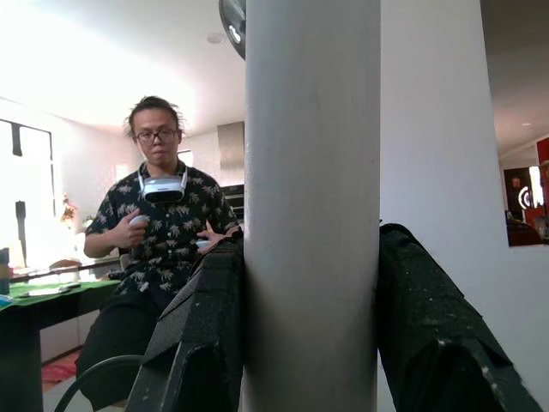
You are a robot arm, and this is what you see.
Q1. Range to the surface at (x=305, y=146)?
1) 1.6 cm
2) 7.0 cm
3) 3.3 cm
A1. 2

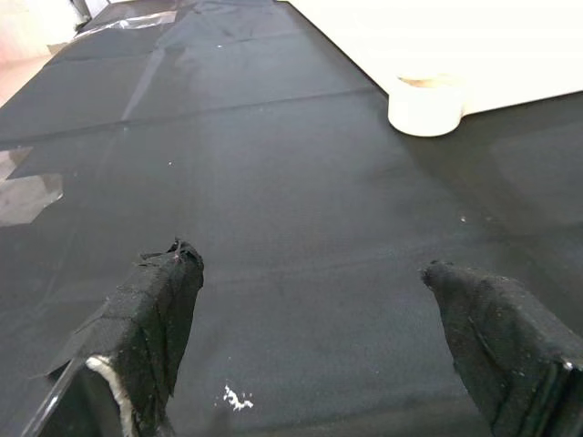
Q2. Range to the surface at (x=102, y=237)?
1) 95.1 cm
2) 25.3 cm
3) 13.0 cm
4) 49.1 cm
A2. 2

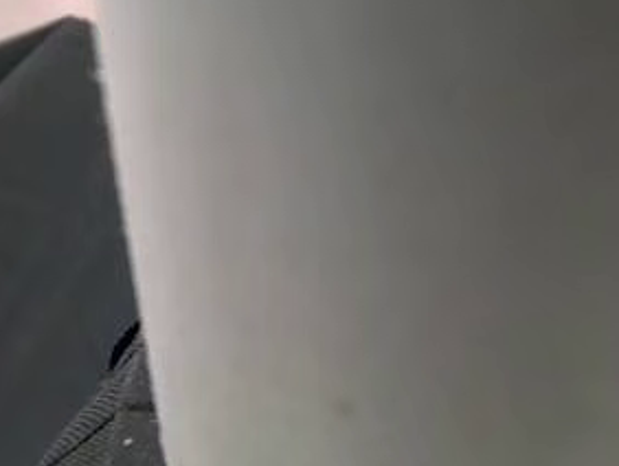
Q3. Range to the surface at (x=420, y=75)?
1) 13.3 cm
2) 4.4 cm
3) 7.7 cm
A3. 2

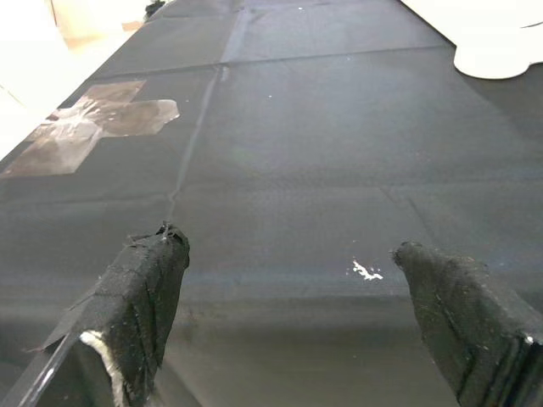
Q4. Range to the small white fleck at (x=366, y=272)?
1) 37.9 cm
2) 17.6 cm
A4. 2

